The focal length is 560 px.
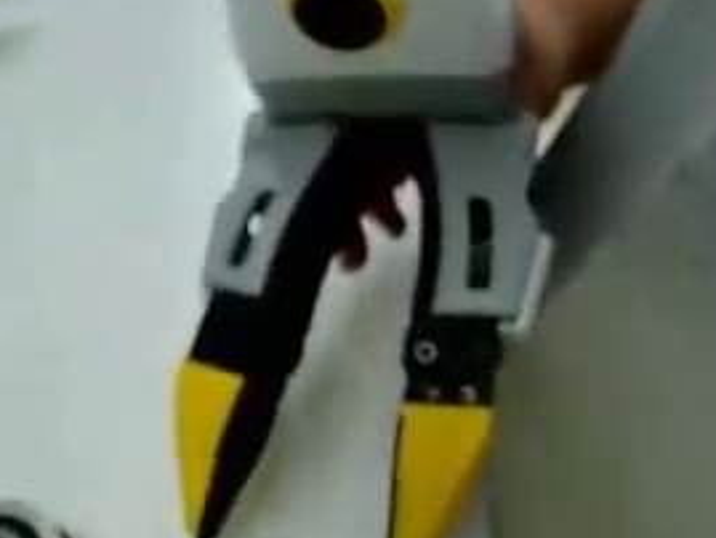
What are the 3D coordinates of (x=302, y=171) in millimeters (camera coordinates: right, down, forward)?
(-16, -29, 166)

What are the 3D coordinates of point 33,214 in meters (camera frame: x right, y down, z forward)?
(-0.177, -0.035, 0.277)

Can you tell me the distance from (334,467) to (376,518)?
0.02 meters

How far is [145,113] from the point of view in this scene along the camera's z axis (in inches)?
15.83

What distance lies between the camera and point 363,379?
204 mm

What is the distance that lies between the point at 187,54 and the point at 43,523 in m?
0.53

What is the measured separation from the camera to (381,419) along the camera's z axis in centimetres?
19.0

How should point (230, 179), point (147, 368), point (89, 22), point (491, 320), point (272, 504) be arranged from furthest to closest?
point (89, 22), point (230, 179), point (147, 368), point (272, 504), point (491, 320)

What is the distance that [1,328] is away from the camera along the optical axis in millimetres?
203

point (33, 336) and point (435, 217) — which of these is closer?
point (435, 217)

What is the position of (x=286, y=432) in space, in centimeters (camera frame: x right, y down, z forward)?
(-2.3, 5.4, 18.0)

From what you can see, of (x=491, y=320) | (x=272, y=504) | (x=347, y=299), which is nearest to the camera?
(x=491, y=320)

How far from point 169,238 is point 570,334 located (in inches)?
7.34

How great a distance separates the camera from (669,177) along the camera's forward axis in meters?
0.18

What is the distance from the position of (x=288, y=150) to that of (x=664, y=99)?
0.466 feet

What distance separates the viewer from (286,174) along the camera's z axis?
0.549 feet

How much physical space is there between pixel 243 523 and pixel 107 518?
42 mm

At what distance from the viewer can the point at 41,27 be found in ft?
2.36

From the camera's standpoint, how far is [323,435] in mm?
181

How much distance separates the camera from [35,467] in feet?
0.51

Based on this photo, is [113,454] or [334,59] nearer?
[334,59]

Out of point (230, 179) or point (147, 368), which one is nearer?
point (147, 368)

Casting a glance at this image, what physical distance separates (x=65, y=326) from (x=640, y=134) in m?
0.24
